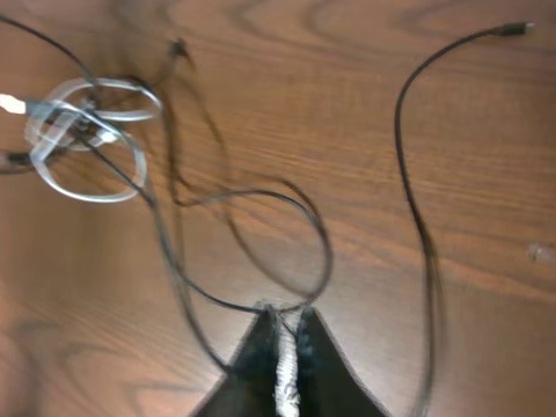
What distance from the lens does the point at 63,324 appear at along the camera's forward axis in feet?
1.59

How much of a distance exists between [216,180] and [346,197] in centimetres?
15.1

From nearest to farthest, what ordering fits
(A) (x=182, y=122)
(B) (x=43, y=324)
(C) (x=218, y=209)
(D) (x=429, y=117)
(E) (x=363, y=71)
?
(D) (x=429, y=117)
(E) (x=363, y=71)
(C) (x=218, y=209)
(A) (x=182, y=122)
(B) (x=43, y=324)

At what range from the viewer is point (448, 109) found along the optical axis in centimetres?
35.6

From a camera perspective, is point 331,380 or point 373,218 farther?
point 373,218

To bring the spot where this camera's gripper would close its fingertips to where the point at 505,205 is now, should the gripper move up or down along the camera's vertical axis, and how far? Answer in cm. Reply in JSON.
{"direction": "up", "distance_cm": 3.7}

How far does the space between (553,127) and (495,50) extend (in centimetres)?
8.9

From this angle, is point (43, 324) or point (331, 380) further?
point (43, 324)

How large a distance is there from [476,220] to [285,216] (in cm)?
18.2

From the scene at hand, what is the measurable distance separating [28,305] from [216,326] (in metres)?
0.29

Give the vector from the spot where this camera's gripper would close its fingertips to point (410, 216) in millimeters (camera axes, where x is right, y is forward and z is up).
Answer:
(127, 263, 27)

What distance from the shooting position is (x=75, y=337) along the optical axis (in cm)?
47.6

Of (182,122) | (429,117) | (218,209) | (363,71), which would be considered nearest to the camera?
(429,117)

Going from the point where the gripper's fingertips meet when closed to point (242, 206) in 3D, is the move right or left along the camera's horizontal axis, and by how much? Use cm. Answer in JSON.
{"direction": "left", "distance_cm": 3.9}

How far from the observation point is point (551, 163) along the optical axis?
12.73 inches

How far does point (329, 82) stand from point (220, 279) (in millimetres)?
244

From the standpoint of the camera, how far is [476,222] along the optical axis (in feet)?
1.11

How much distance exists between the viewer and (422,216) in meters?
0.35

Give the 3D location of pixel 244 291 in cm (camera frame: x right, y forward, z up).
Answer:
(-3.5, 40.6, -8.9)

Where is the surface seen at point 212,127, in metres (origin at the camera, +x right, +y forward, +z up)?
(-0.076, 0.440, 0.094)

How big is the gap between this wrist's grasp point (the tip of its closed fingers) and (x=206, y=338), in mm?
348

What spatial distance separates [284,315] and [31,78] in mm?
508

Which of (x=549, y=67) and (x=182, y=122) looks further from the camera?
(x=182, y=122)

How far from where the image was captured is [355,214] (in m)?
0.38

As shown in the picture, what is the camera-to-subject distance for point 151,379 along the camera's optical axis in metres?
0.43

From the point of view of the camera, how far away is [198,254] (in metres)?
0.43

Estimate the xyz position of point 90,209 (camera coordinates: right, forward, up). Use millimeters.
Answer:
(-244, 489, -1)
